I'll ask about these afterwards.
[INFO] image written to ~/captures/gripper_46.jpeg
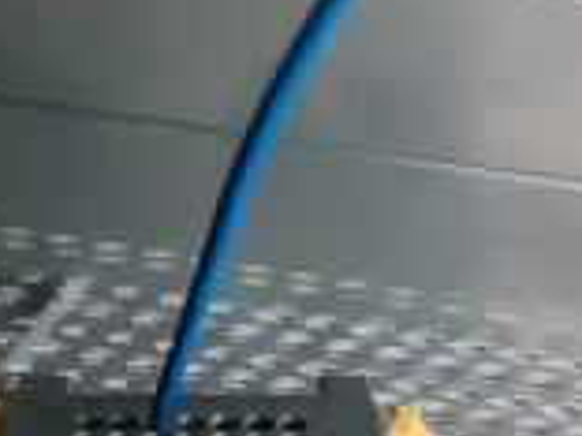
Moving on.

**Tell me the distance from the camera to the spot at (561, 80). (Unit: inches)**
I'd say 17.4 inches.

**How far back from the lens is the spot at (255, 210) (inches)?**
Maybe 17.7 inches.

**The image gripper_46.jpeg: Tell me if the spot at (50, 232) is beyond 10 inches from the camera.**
yep

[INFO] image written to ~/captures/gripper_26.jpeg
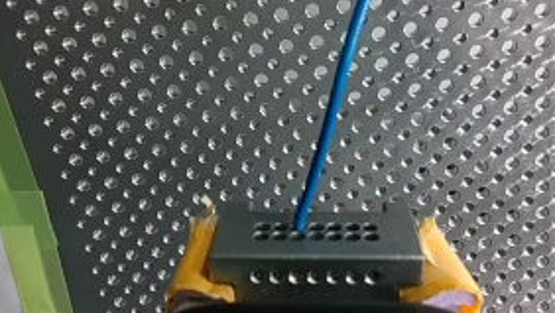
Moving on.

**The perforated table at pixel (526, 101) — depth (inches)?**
Roughly 15.0 inches from the viewpoint.

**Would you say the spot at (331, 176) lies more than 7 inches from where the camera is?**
yep

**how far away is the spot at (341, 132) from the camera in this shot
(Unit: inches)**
I'd say 15.8 inches.

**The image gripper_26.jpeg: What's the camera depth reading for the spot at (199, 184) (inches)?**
Close to 16.7 inches.

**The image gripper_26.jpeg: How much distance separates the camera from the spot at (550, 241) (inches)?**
Roughly 16.4 inches from the viewpoint.

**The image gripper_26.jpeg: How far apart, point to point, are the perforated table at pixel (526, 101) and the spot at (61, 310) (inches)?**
It's about 14.9 inches.

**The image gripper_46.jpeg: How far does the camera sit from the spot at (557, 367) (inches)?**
I'd estimate 18.2 inches.

